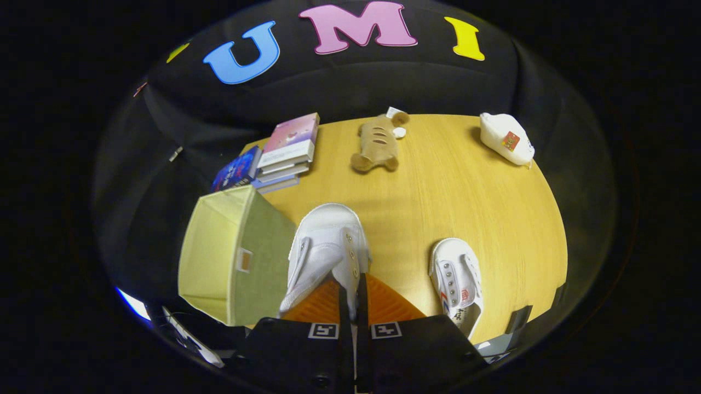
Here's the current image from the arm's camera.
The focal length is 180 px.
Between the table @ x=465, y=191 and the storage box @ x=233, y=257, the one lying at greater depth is the table.
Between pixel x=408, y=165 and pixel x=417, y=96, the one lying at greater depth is pixel x=417, y=96.
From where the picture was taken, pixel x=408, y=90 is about 0.519 m away.
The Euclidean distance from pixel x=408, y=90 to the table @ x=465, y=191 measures 0.484 m.
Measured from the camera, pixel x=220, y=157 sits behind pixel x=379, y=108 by 0.203 m.
